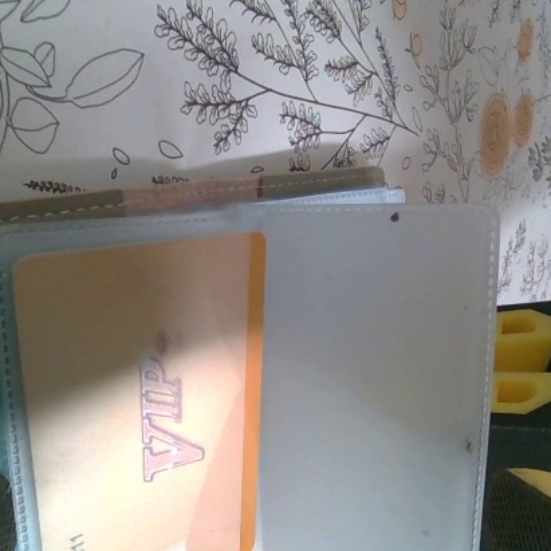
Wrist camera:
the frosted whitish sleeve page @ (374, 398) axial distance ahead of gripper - 2.4 cm
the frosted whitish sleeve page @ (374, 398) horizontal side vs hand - Right
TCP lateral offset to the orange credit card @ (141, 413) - 2.2 cm left
